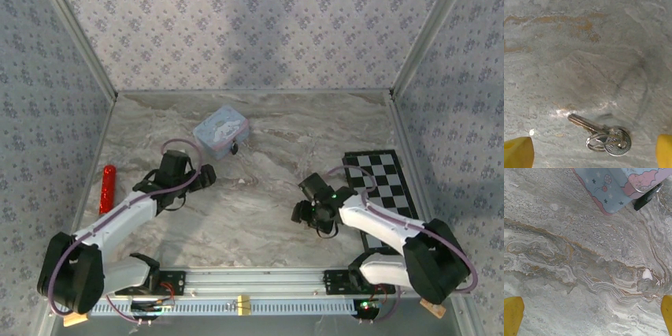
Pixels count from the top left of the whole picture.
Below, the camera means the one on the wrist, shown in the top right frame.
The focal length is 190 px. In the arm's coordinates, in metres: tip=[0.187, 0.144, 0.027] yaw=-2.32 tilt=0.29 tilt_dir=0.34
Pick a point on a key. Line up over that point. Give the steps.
Key: pixel (599, 134)
Spot straight below the gripper: (602, 126)
Offset right in the picture ≈ -0.002 m
Offset up in the picture ≈ -0.006 m
Picture right, in the arm's axes = (cos(yaw), sin(yaw)) = (cos(-2.32), sin(-2.32)) = (-0.681, -0.732)
Picture up, in the arm's axes = (-sin(yaw), cos(yaw)) = (0.732, -0.681)
Move = offset right × picture right + offset up × picture up = -0.002 × (-0.681, -0.732) + (-0.006) × (0.732, -0.681) = (-0.003, 0.006) m
Goal = tip + move = (0.187, 0.144) + (-0.003, 0.006) = (0.184, 0.150) m
Length of the move = √((-0.003)² + 0.006²) = 0.007 m
Already lined up (within 0.02 m)? 0.007 < 0.02, so yes
